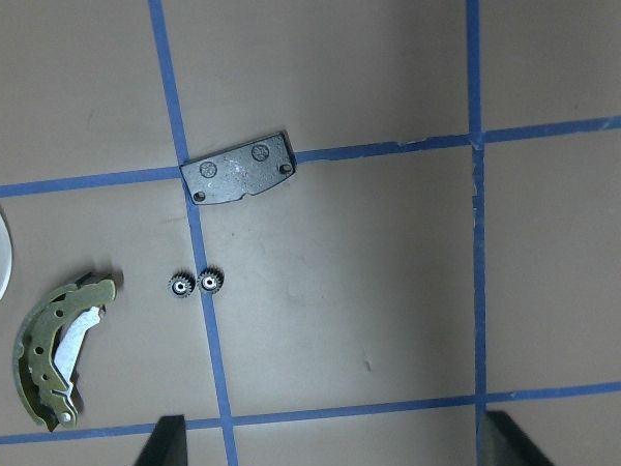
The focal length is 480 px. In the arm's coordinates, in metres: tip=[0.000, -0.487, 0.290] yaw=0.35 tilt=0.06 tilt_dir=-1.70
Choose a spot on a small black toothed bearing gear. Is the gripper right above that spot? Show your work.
Small black toothed bearing gear: pixel (182, 284)
Where the gripper would land: (317, 265)
Error right in the picture ≈ -0.118 m
Error up in the picture ≈ -0.013 m
Picture right, in the arm's axes = (cos(yaw), sin(yaw)) = (cos(0.35), sin(0.35)) = (0.939, 0.343)
Picture up, in the arm's axes = (-sin(yaw), cos(yaw)) = (-0.343, 0.939)
Move = error right * picture right + error up * picture up = -0.118 * (0.939, 0.343) + (-0.013) * (-0.343, 0.939) = (-0.106, -0.053) m
Target = tip + move = (0.000, -0.487) + (-0.106, -0.053) = (-0.106, -0.540) m
Distance to move = sqrt((-0.106)^2 + (-0.053)^2) = 0.119 m
Lined up (within 0.02 m)? 0.119 >= 0.02, so no
